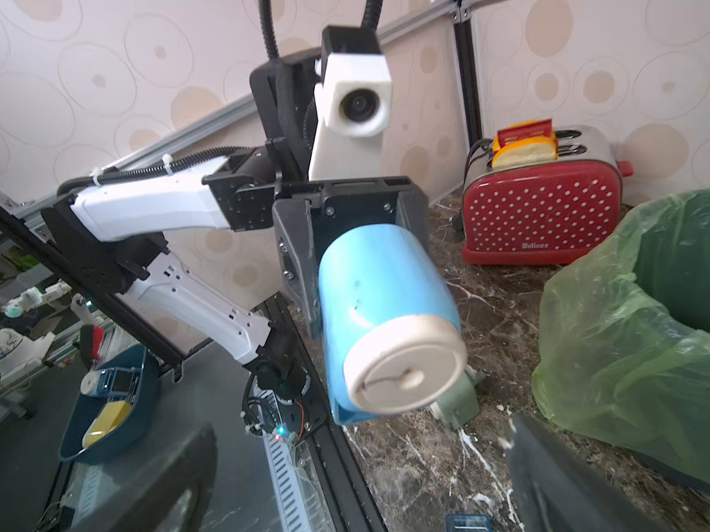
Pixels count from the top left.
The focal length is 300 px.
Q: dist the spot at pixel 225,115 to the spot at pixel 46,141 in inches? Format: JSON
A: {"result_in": 11.7}
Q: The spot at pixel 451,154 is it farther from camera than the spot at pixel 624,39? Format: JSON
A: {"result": true}
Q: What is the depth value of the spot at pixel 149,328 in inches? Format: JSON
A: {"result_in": 28.4}
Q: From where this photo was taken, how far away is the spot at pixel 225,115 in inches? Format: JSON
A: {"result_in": 24.4}
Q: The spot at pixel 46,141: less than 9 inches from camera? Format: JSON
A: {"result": false}
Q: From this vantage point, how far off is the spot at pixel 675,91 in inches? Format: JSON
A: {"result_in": 19.7}
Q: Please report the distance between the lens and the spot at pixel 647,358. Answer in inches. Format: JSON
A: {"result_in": 9.0}
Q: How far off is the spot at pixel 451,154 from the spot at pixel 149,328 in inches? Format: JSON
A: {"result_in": 36.6}
